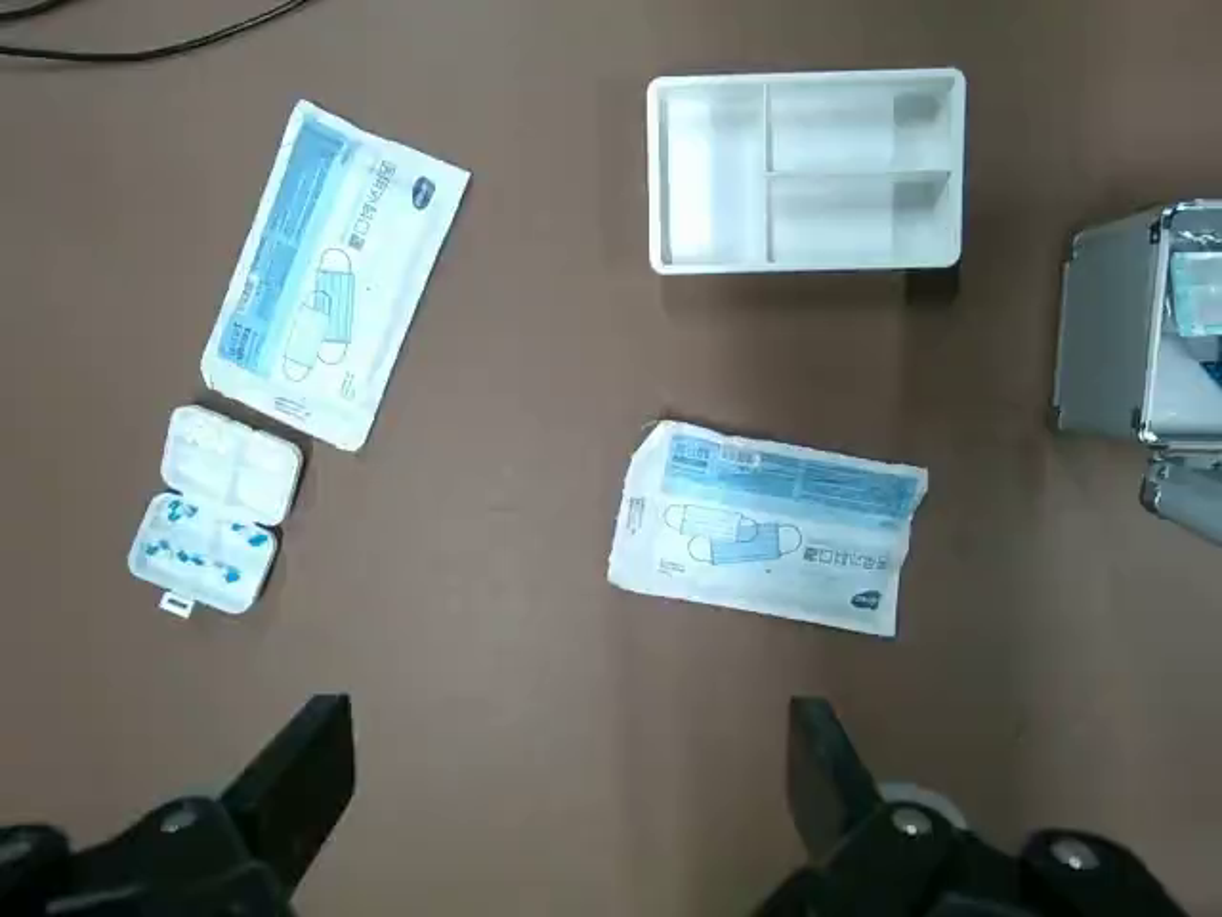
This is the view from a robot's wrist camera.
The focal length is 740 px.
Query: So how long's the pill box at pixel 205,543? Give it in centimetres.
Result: around 17.5 cm
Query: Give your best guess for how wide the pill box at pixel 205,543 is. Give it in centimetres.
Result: around 10.7 cm
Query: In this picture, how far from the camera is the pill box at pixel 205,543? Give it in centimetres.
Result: around 62.1 cm
